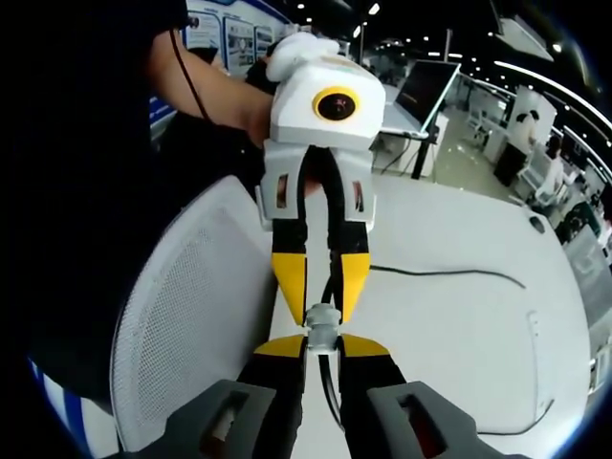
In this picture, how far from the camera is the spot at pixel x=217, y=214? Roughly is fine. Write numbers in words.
twenty-seven centimetres
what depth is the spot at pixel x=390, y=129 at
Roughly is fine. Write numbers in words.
forty-five centimetres
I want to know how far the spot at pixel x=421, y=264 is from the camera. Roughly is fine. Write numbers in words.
thirty-five centimetres
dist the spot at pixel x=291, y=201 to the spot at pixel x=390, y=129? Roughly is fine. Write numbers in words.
forty-six centimetres
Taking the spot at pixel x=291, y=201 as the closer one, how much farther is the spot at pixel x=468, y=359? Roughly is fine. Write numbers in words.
nine centimetres
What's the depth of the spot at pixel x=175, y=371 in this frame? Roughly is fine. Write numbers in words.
sixteen centimetres
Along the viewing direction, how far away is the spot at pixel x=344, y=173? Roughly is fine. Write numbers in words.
fourteen centimetres
